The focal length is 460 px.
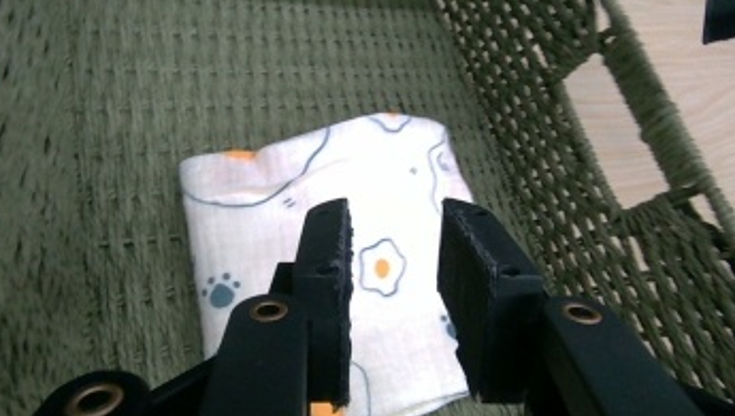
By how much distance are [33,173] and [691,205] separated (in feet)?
0.846

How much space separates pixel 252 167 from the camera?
0.232 meters

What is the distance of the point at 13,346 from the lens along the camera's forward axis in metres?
0.110

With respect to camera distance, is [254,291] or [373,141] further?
[373,141]

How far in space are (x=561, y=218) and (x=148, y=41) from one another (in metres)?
0.261

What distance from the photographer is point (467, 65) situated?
13.32 inches

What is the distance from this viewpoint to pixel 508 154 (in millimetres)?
310

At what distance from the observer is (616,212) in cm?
24.0

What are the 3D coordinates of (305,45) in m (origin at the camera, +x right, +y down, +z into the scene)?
(-0.041, -0.106, 0.303)

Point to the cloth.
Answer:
[267, 182]

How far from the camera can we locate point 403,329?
233 mm

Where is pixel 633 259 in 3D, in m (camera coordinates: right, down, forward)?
(0.134, 0.026, 0.234)

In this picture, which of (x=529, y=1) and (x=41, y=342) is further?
(x=529, y=1)

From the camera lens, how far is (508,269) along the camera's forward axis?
77 millimetres

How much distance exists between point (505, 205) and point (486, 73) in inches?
3.65

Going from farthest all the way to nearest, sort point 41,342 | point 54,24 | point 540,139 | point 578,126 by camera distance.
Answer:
point 540,139 > point 578,126 > point 54,24 > point 41,342

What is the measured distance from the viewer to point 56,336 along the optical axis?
14.9cm
